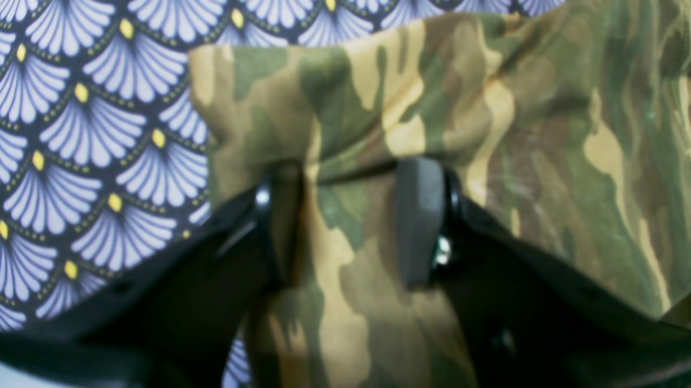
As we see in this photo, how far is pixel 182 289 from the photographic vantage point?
6.5 centimetres

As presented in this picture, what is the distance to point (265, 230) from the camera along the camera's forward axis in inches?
3.41

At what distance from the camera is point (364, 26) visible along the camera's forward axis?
0.461ft

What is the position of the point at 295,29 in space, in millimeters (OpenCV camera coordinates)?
(-27, -81, 141)

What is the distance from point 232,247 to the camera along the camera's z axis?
0.079 metres

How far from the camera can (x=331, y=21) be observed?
0.141 m

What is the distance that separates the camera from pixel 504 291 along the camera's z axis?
0.234 feet

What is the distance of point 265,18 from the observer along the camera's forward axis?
140mm

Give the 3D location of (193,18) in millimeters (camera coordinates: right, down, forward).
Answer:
(-75, -85, 138)

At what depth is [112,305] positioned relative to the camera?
5.4 centimetres

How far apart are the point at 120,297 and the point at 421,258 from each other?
0.243 ft

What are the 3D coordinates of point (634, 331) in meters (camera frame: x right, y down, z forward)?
(0.048, 0.023, 0.048)

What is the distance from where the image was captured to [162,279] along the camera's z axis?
0.199ft
